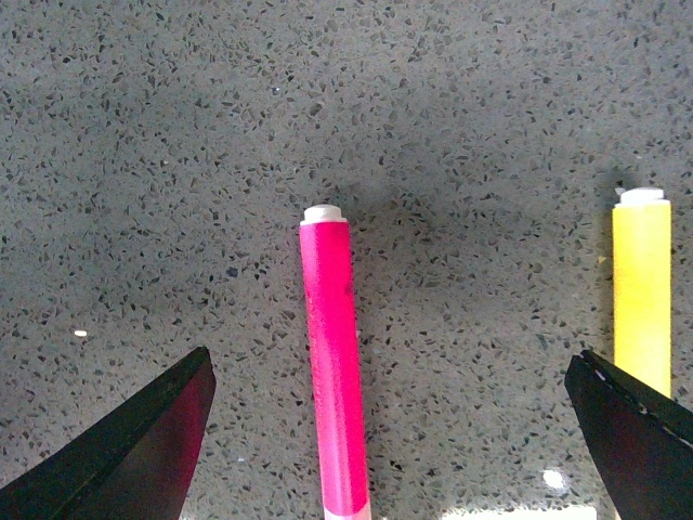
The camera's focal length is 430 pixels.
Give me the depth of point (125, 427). Close to 7.2 centimetres.
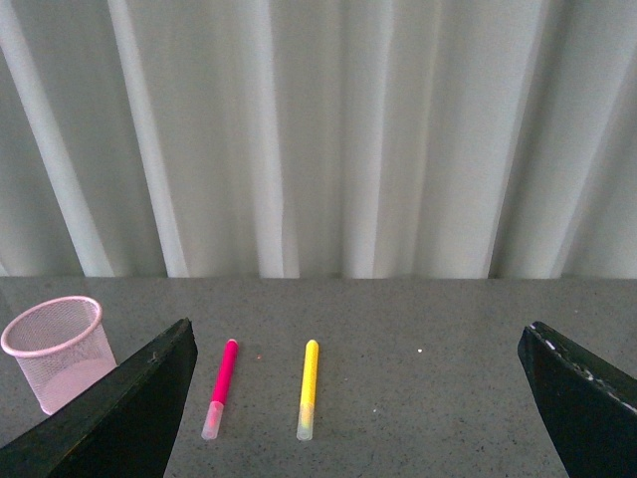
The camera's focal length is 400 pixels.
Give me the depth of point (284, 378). Close to 46.3 centimetres.
